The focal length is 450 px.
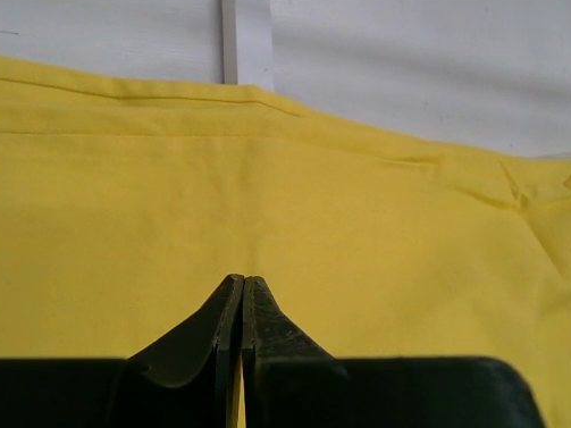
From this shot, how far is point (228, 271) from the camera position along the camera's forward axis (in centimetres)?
24.9

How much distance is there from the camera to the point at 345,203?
11.83 inches

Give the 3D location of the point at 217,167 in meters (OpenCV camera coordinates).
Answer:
(-0.040, -0.027, 0.261)

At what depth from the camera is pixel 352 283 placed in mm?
300

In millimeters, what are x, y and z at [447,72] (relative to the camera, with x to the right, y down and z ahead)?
(149, -130, 422)

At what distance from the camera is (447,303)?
34.1cm

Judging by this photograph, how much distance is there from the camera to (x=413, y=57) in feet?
1.337

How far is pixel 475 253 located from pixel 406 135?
10.6 cm

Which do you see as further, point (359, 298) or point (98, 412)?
point (359, 298)

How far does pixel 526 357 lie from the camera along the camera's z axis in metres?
0.354

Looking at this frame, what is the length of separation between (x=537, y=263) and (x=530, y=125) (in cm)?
15.4

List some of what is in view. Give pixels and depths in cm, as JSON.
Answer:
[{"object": "trousers", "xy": [234, 183], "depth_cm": 26.2}]

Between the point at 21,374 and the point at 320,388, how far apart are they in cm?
2.3

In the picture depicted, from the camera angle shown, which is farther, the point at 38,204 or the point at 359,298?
the point at 359,298

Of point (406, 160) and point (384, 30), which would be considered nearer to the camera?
point (406, 160)

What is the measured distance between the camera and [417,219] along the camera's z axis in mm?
323

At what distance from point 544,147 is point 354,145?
0.252 m

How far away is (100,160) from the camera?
9.69 inches
